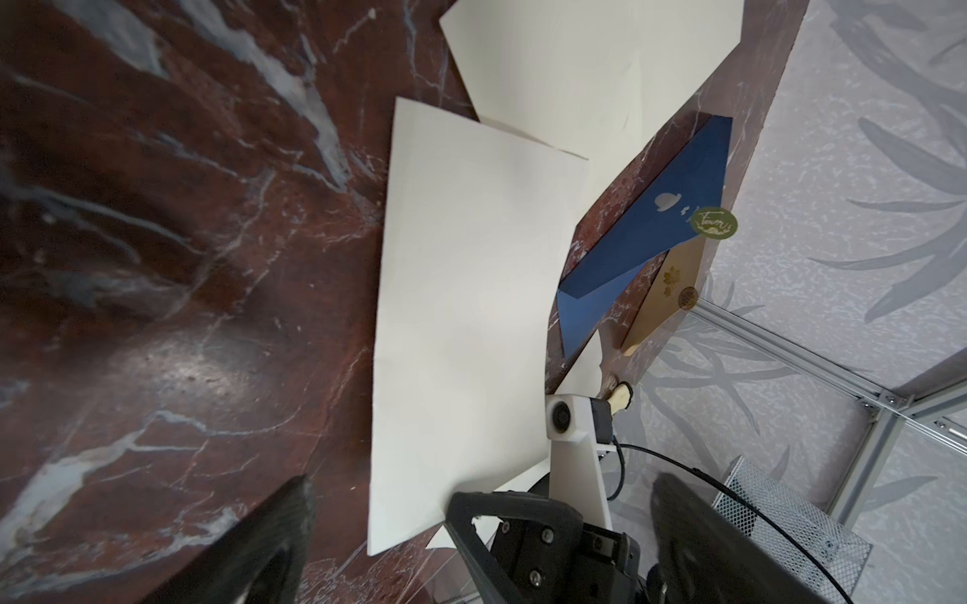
Input: Of the two upright gridlines in a rule-of-thirds overlay, which one, right or left, is closer to the navy envelope?
Output: right
Input: To centre the navy envelope in a zoomed-in view, which direction should the view window pan, left or right?
Output: right
